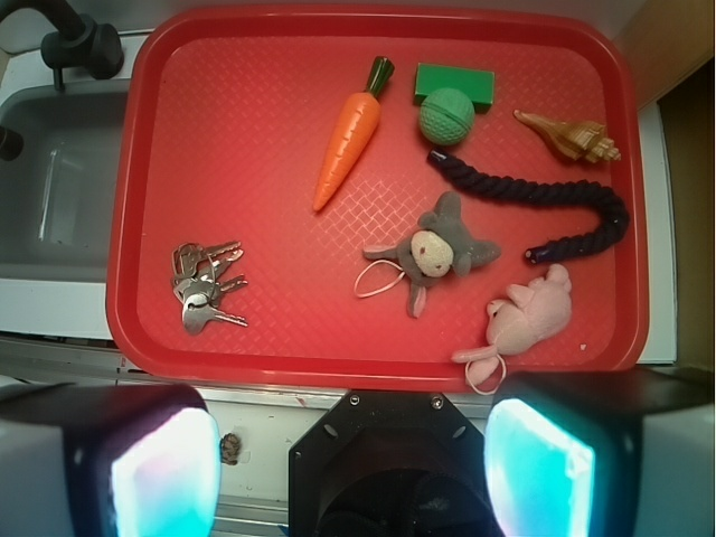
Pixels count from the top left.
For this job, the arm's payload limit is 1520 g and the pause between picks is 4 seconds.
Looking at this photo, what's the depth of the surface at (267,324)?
29.3 centimetres
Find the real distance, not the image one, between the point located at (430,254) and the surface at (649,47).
26.2 centimetres
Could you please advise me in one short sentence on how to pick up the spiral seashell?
Please grip it gently around its body, as the shell could chip if squeezed hard.
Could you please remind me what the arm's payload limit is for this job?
It is 1520 g.
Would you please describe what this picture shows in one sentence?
A red tray holds a carrot, a bunch of keys, a green block, a green textured ball, a seashell, a dark rope and two soft toys, with parts of a gripper visible at the bottom.
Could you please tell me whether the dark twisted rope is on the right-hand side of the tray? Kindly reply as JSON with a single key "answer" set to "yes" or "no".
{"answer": "yes"}
